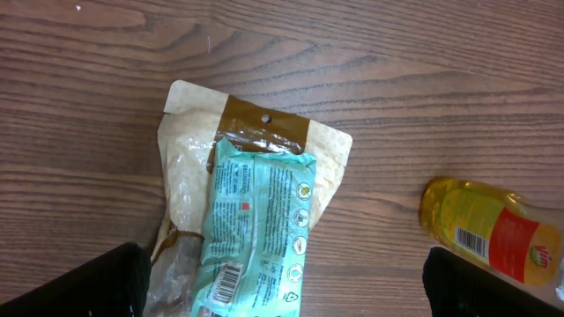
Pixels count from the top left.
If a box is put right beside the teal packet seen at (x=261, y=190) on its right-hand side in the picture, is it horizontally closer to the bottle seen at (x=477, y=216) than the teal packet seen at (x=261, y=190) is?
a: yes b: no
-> a
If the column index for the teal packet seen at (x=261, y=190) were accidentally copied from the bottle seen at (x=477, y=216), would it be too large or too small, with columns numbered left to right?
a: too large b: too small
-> a
